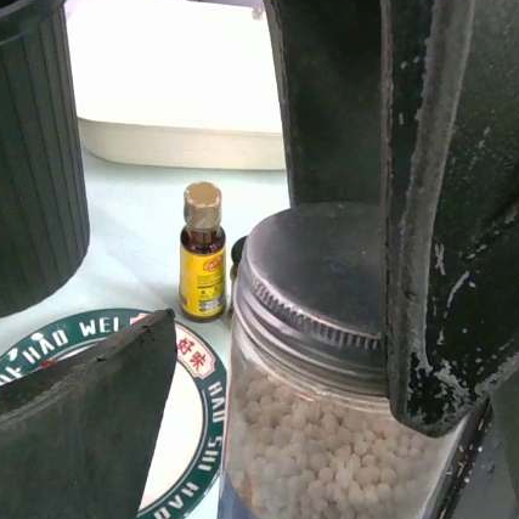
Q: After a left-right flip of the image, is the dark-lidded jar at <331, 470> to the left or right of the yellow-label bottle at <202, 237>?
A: Left
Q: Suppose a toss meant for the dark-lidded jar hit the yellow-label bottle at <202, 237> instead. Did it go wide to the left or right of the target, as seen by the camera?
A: Left
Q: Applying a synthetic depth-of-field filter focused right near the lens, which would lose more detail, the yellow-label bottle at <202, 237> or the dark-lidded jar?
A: The yellow-label bottle
